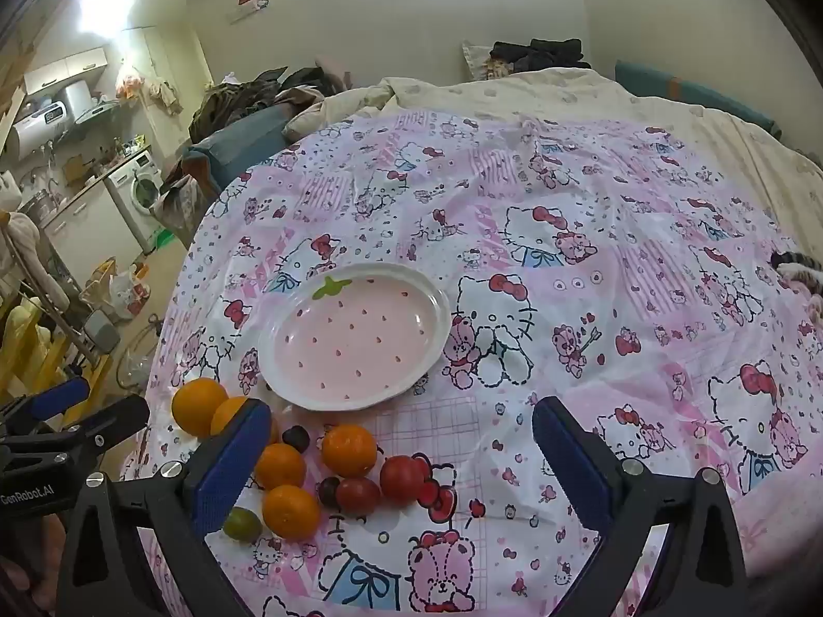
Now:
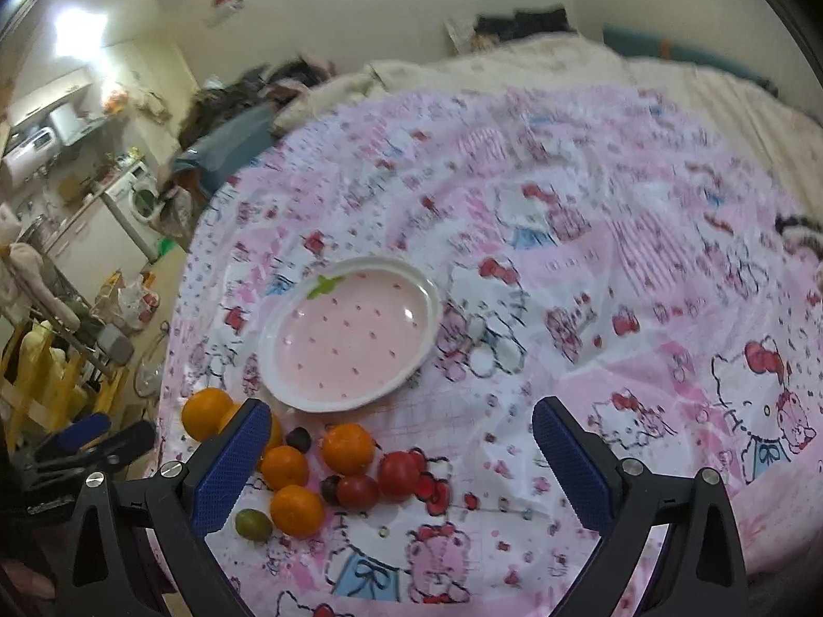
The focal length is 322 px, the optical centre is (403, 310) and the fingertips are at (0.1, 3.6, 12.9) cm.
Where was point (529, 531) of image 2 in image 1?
[535, 538]
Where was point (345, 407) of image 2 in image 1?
[347, 408]
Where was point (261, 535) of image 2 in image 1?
[249, 536]
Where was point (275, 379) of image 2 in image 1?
[274, 376]
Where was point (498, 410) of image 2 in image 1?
[506, 419]
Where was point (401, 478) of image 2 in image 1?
[404, 483]
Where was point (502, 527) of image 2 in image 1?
[508, 534]
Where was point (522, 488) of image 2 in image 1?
[529, 495]
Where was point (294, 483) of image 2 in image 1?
[289, 483]
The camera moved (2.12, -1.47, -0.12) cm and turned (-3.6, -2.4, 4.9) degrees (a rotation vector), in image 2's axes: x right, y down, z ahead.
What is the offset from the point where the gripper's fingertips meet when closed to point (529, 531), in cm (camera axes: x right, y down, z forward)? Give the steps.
Match in image 1: (535, 538)
Lens distortion: too large to triangulate
Depth ≈ 16.0 cm
Right of the camera ≈ 8.2 cm
Down from the camera ≈ 14.3 cm
From the fingertips = (right, down, depth) − fingertips = (8.2, 14.3, 16.0) − (0.1, 3.6, 12.9) = (8.1, 10.7, 3.1) cm
Between the fingers? no
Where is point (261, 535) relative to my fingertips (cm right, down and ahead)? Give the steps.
Match in image 1: (249, 536)
Lens distortion: too large to triangulate
Depth ≈ 19.7 cm
Right of the camera ≈ -11.7 cm
Down from the camera ≈ 18.5 cm
From the fingertips = (right, down, depth) − fingertips = (-11.7, 18.5, 19.7) − (0.1, 3.6, 12.9) = (-11.8, 14.9, 6.8) cm
Between the fingers? no
